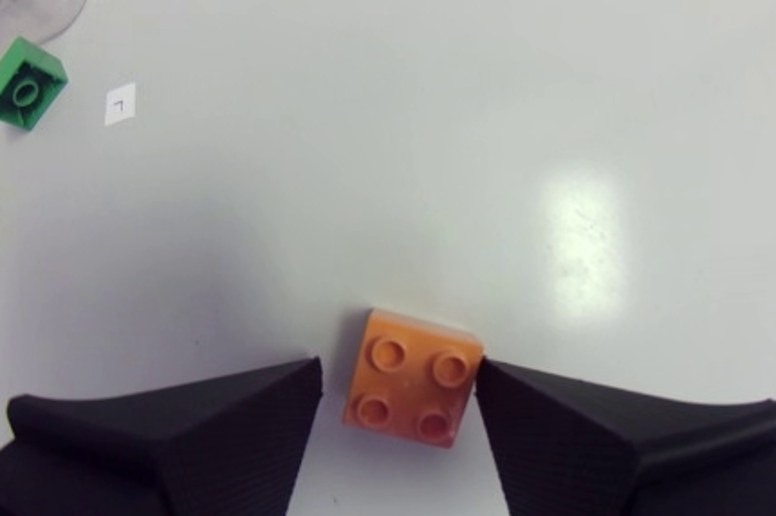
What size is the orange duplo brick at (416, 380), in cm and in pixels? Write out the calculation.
Actual size ~ 3.2 cm
Endpoints: (355, 364), (469, 394)
Apparent size = sqrt((469 - 355)**2 + (394 - 364)**2) = 118 px
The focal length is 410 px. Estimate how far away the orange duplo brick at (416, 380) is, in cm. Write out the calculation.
Distance from the camera = focal length * actual size / apparent size = 410 * 3.2 / 118 = 11.1 cm
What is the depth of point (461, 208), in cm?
12.3
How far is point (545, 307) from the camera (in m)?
0.123
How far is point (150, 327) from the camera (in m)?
0.123
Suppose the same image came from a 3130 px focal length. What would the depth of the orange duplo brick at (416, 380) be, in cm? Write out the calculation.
Distance from the camera = focal length * actual size / apparent size = 3130 * 3.2 / 118 = 84.9 cm
